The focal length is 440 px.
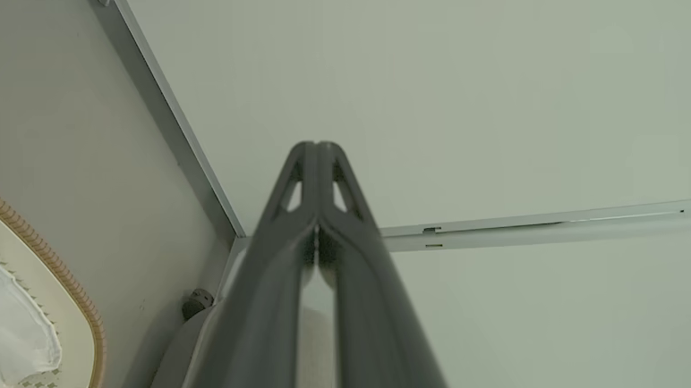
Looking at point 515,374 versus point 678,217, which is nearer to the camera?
point 678,217

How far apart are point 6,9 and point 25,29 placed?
1.35 inches

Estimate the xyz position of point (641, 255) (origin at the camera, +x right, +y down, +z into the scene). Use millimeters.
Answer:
(585, 118, 935)

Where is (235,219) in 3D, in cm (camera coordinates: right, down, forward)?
(-23.2, 5.4, 93.4)

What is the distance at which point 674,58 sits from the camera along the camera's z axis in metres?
0.628

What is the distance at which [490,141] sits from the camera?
757mm

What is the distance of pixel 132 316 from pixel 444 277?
64.4 centimetres

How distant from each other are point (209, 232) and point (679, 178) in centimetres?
89.6

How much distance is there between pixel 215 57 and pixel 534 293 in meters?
0.847

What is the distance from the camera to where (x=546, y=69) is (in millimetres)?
656

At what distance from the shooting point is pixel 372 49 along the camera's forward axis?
64.8cm

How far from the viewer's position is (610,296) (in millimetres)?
1031

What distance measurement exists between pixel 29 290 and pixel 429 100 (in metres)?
0.588

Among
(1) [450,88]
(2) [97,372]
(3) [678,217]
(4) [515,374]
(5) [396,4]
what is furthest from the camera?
(4) [515,374]

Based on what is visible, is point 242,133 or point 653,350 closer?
point 242,133

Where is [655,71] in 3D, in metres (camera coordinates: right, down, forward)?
(0.449, -0.178, 0.646)

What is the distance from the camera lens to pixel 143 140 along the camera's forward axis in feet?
2.506

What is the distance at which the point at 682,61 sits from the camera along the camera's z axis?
629mm

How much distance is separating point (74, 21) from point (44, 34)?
69mm

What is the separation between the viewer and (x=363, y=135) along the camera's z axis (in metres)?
0.763

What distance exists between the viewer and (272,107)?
0.731 metres

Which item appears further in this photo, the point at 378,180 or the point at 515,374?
the point at 515,374

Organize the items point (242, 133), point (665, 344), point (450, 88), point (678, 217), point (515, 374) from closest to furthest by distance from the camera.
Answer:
point (450, 88) < point (242, 133) < point (678, 217) < point (665, 344) < point (515, 374)
